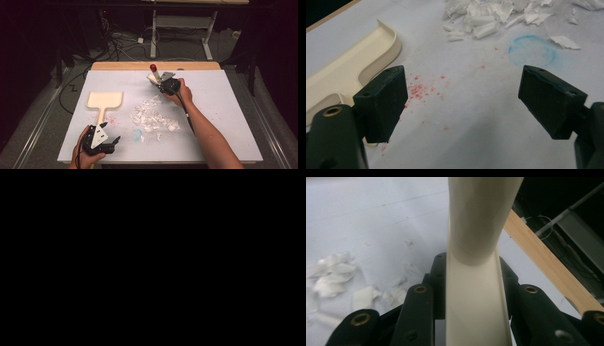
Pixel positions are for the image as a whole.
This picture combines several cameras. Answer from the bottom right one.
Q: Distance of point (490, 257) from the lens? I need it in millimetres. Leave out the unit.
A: 89
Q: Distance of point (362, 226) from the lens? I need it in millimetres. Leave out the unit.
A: 163
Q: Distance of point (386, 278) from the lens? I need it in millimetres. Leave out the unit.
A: 147
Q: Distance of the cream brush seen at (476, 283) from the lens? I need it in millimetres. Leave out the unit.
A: 79
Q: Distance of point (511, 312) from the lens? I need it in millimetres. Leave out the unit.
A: 76
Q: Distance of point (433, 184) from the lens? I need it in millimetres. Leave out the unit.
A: 239
